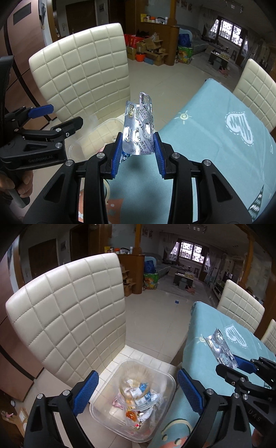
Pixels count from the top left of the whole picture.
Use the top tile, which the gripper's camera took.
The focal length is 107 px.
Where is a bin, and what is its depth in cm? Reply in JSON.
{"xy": [83, 143], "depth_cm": 51.9}
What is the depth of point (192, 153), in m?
0.200
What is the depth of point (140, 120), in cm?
12.1
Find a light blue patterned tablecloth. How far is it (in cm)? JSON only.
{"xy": [215, 138], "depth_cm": 21.8}
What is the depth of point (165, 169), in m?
0.063
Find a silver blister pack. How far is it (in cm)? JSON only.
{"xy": [139, 124], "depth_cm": 11.8}
